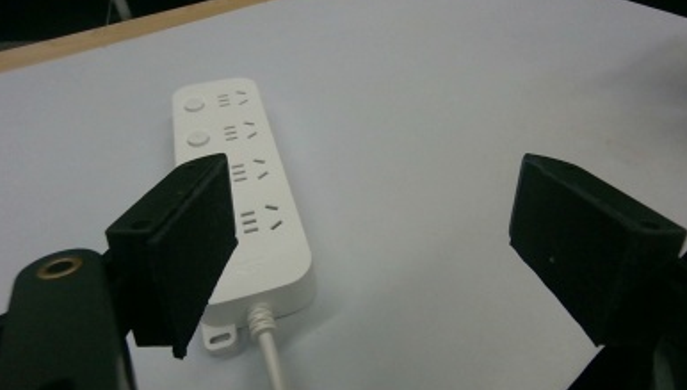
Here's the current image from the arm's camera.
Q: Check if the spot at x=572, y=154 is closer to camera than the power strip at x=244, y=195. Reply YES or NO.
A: NO.
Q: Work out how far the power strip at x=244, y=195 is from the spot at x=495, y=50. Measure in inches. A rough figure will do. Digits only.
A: 13
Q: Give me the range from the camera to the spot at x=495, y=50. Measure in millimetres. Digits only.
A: 430
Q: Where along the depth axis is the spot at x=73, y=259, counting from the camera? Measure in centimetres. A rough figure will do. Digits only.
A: 7
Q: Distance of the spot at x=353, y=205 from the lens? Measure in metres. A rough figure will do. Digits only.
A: 0.28
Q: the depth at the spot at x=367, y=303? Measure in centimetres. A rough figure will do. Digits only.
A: 22
